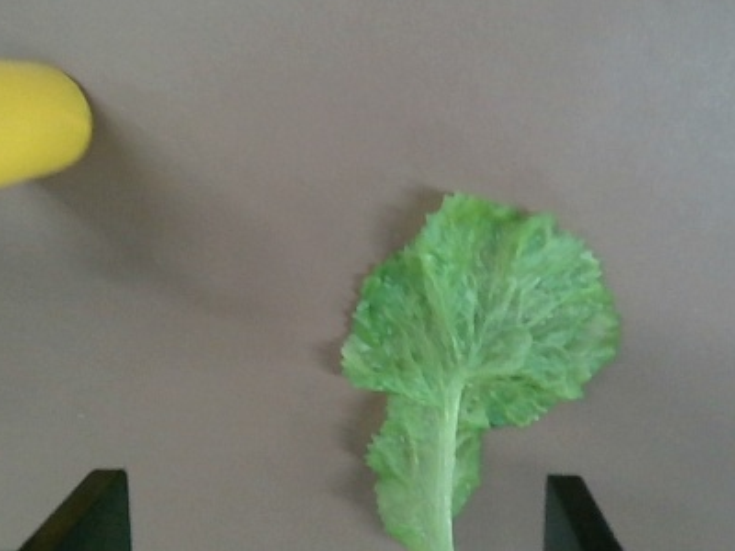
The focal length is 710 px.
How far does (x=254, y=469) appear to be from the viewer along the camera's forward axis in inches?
13.86

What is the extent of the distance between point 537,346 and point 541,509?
0.316 ft

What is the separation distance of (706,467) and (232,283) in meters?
0.250

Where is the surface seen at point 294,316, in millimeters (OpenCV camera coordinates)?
(-33, 19, 332)

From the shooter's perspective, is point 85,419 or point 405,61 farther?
point 85,419

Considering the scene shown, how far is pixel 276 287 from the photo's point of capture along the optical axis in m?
0.328

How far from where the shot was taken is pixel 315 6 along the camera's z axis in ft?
0.973

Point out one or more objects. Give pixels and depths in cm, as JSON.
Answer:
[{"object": "stem", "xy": [441, 502], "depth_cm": 31.4}]

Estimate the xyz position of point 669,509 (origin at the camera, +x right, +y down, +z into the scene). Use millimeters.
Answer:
(153, 118, 360)

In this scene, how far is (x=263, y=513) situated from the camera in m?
0.358

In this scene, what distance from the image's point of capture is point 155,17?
0.975 feet

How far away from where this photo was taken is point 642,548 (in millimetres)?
366

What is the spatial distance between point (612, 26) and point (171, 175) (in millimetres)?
204

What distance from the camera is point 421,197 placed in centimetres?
31.8

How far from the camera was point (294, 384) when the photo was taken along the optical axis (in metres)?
0.341

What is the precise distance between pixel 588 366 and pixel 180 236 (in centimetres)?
19.4

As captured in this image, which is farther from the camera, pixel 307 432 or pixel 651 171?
pixel 307 432

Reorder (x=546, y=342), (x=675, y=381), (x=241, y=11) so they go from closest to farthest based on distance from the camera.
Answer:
(x=241, y=11) → (x=546, y=342) → (x=675, y=381)
